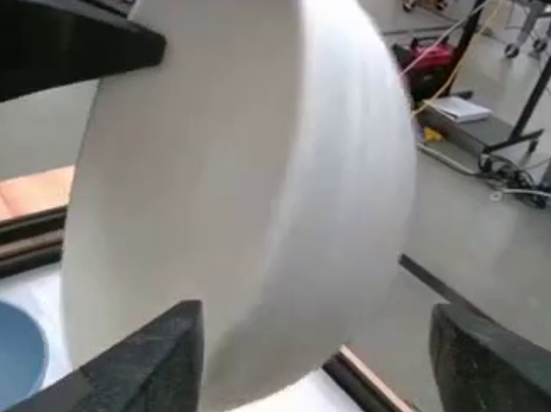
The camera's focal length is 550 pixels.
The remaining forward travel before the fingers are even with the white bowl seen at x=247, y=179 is 9.7cm.
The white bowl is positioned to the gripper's left.
